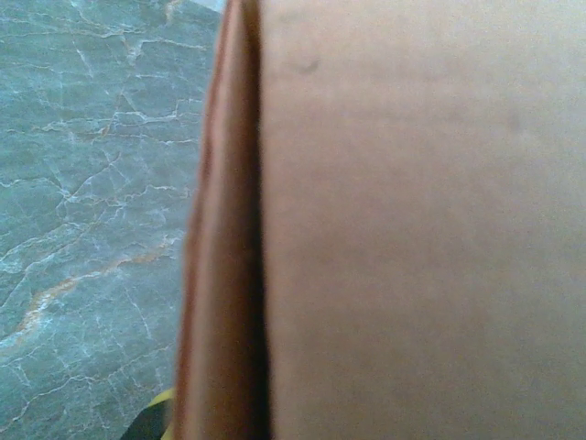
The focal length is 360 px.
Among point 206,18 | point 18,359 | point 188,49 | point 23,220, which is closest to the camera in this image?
point 18,359

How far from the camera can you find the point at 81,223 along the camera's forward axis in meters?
0.203

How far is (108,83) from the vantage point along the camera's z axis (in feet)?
0.819

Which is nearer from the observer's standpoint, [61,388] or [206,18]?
[61,388]

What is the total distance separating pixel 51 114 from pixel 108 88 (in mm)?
45

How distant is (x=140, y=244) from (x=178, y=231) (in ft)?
0.084

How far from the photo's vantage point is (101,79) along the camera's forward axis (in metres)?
0.248

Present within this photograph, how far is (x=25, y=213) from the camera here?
0.621 feet

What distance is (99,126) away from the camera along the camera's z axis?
23.3cm

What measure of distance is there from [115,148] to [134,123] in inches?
1.05

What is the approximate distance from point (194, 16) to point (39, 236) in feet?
0.811

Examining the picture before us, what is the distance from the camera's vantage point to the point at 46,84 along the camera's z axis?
0.735ft

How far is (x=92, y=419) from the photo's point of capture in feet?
0.559

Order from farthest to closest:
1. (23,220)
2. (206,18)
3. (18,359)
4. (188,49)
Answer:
(206,18), (188,49), (23,220), (18,359)

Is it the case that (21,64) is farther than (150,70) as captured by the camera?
No

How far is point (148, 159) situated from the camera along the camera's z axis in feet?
0.801

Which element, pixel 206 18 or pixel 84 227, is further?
pixel 206 18

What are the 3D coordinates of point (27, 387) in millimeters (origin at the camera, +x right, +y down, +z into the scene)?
(-119, 76, 162)

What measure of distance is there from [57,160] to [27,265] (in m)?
0.065

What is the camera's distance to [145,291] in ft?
0.682

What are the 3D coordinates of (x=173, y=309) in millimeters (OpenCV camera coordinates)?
(-68, 52, 213)

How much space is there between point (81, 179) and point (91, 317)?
8.2 cm

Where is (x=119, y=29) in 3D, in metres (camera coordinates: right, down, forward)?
(-0.130, -0.147, 0.274)
